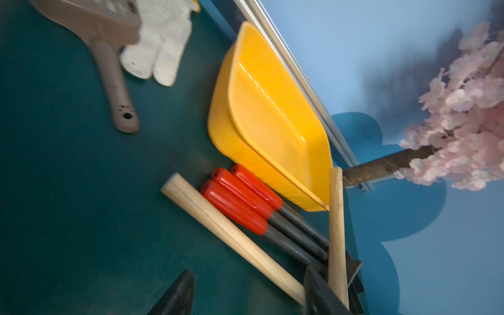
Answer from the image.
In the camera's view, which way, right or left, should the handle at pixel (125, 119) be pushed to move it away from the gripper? Left
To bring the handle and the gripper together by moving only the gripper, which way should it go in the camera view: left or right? Left
